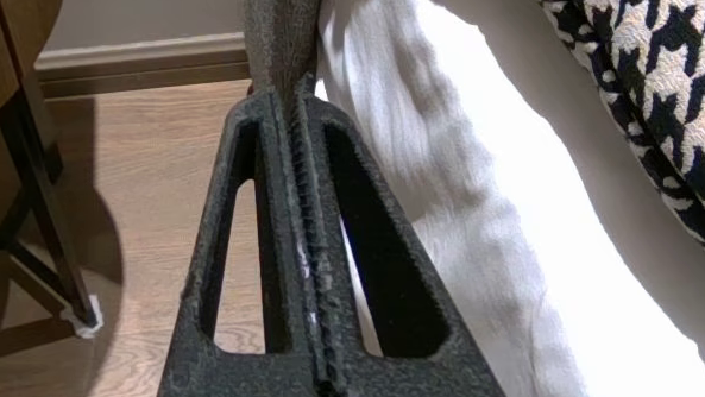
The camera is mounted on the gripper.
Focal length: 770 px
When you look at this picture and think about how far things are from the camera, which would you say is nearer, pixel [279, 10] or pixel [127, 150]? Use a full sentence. Measured from the camera, the closer of pixel [279, 10] and pixel [127, 150] is pixel [279, 10].
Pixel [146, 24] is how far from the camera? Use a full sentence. Pixel [146, 24] lies at roughly 89.8 cm from the camera.
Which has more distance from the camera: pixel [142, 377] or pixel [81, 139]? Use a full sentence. Between pixel [81, 139] and pixel [142, 377], the object deeper in the scene is pixel [81, 139].
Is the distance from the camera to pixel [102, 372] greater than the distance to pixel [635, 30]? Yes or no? Yes
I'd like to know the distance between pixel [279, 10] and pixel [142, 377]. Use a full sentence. The direct distance between pixel [279, 10] and pixel [142, 377] works out to 44.6 cm.
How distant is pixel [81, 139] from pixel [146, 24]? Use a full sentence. As the crow flies, pixel [146, 24] to pixel [81, 139] is 19.5 cm.
